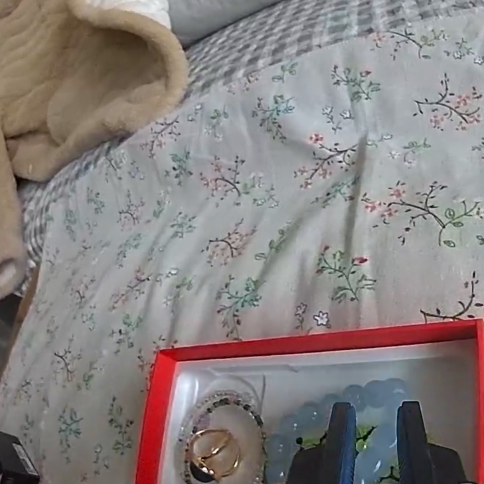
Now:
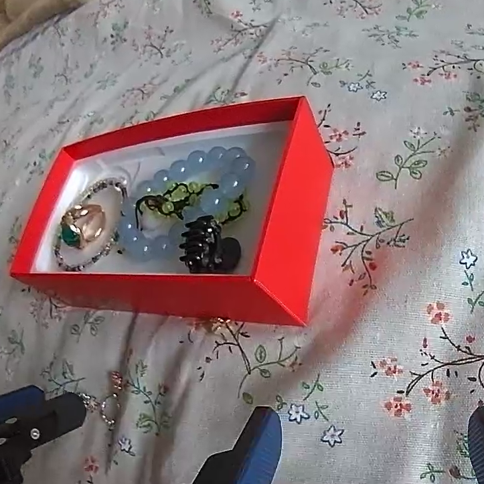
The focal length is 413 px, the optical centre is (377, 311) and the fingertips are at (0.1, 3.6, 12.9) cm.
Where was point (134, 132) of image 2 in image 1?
[252, 345]
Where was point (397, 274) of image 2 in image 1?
out of view
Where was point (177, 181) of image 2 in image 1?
[332, 419]
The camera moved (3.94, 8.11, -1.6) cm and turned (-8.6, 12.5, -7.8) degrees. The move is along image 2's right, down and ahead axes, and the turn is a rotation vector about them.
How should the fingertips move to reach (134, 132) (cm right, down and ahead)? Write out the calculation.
Same point in image 1: (252, 345)
Lens distortion: too large to triangulate
Depth ~ 19.2 cm
Right of the camera ~ -14.1 cm
Down from the camera ~ -10.4 cm
Offset = (right, down, depth) - fingertips = (-14.1, -10.4, 19.2) - (0.1, 3.6, 12.9) = (-14.2, -14.0, 6.3) cm
Between the fingers? no
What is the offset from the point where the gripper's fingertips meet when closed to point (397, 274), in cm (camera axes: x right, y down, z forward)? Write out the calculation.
Same point in image 1: out of view, so can't triangulate
Depth ~ 19.1 cm
Right of the camera = (x - centre x) * depth / focal length = (397 - 377) * 19.1 / 413 = 0.9 cm
Down from the camera = (y - centre y) * depth / focal length = (274 - 311) * 19.1 / 413 = -1.7 cm
Offset = (right, down, depth) - fingertips = (0.9, -1.7, 19.1) - (0.1, 3.6, 12.9) = (0.8, -5.3, 6.2) cm
Between the fingers? no
